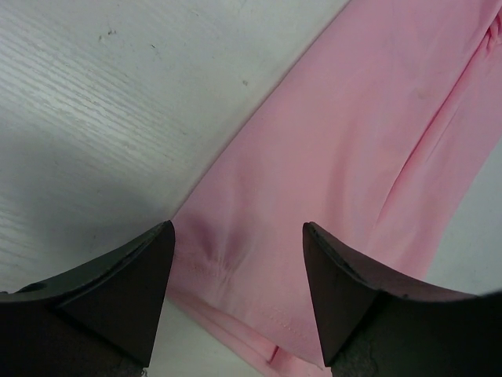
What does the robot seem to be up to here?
Handling or folding cloth
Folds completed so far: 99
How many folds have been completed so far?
So far, 99 folds have been completed.
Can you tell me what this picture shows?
A pink piece of cloth lies on a pale surface, with two dark gripper fingers reaching in from the bottom of the view.
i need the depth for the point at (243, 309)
Somewhere near 18.9 centimetres.
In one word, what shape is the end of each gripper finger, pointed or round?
Pointed
